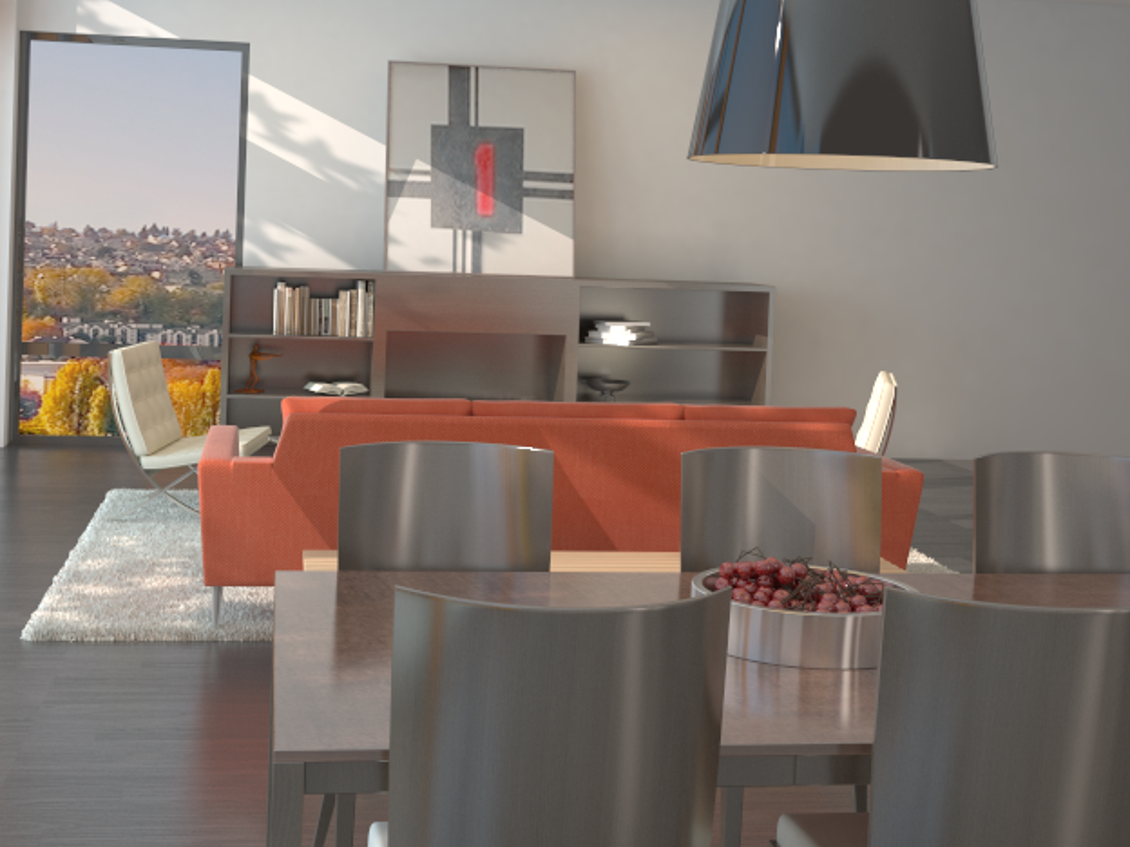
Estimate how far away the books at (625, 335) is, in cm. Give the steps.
Edges: (588, 335), (655, 335)
Physical size ~ 42.0 cm
Size in the image = 655 - 588 = 67 px
Focal length ~ 1610 px
Depth = focal length * physical size / size in the image = 1610 * 42.0 / 67 = 1009.3 cm
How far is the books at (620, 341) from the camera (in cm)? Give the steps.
Edges: (587, 338), (655, 341)
Physical size ~ 43.3 cm
Size in the image = sqrt((655 - 587)**2 + (341 - 338)**2) = 68 px
Depth = focal length * physical size / size in the image = 1610 * 43.3 / 68 = 1025.2 cm
